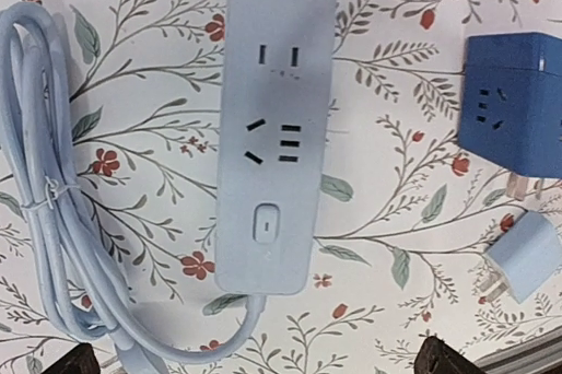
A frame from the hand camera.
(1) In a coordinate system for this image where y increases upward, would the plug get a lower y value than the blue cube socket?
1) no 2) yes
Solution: 2)
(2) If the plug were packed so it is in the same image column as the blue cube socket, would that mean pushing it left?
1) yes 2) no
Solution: 2)
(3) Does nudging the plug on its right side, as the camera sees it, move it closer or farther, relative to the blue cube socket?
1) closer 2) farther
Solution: 2)
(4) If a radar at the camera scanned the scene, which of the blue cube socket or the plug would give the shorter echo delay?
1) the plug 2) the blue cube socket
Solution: 2)
